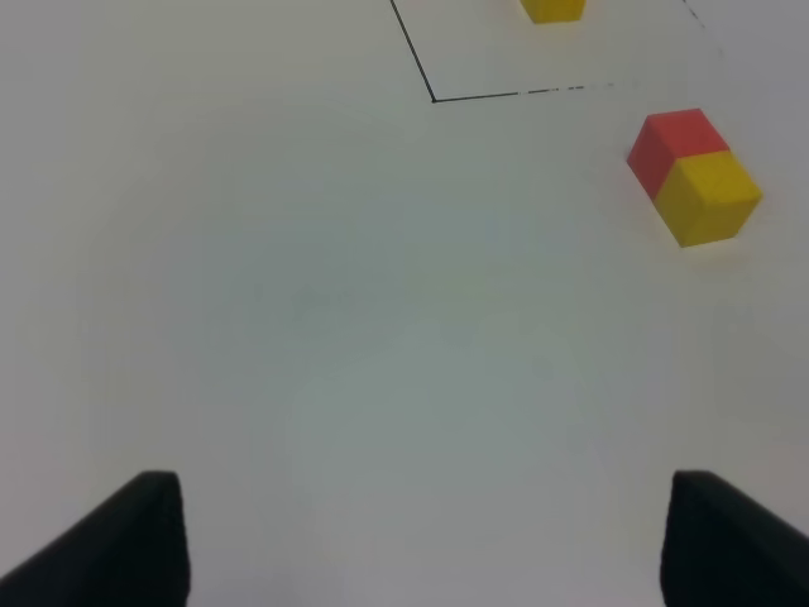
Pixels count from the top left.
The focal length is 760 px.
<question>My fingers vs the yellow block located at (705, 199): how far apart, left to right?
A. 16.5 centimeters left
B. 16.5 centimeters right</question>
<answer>B</answer>
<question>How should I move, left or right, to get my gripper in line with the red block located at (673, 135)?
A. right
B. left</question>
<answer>A</answer>
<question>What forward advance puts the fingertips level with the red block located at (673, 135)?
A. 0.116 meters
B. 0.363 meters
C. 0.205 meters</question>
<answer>B</answer>
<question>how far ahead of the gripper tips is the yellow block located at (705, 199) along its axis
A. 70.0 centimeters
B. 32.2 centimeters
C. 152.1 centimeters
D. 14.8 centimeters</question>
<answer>B</answer>
